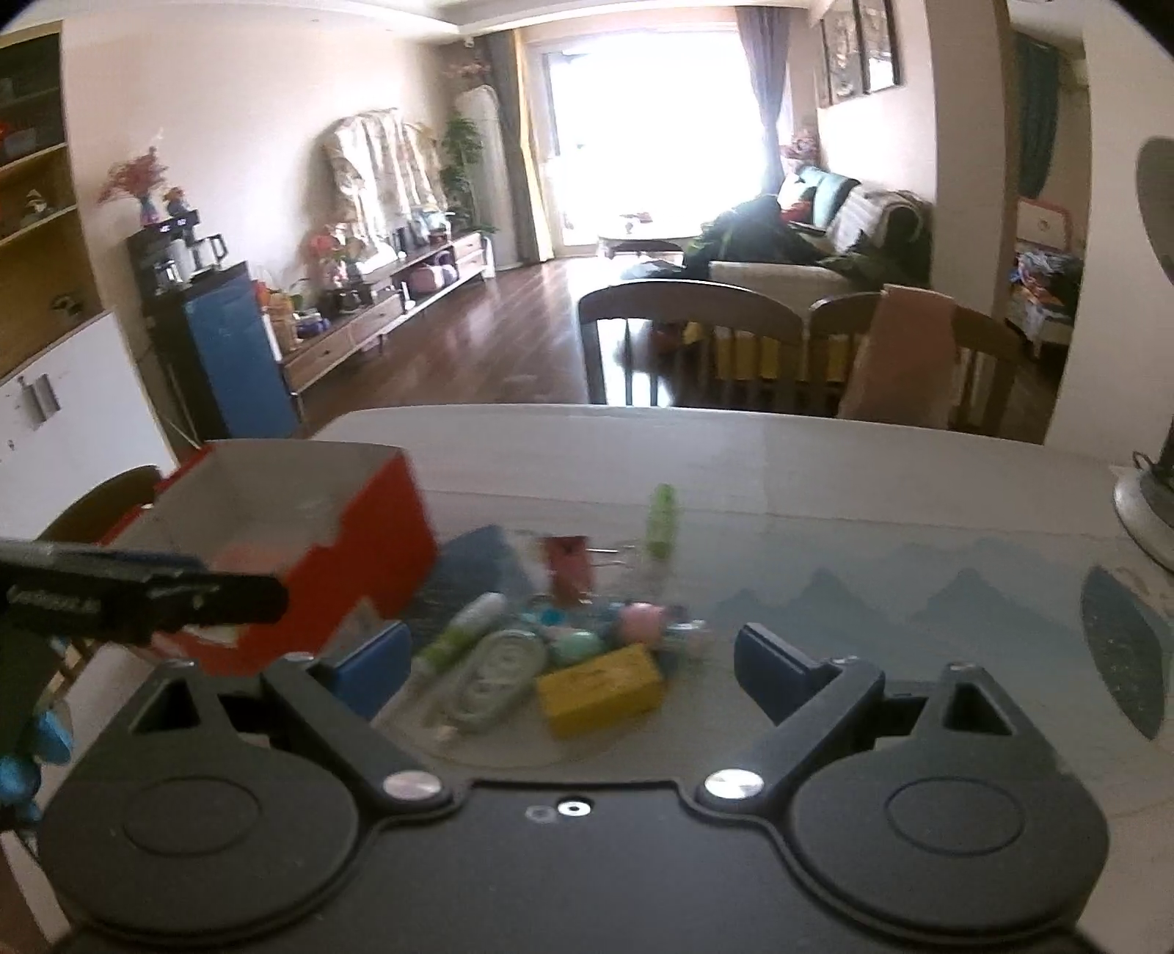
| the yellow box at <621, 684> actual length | 7.4 cm |
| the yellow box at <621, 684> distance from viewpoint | 31.5 cm |
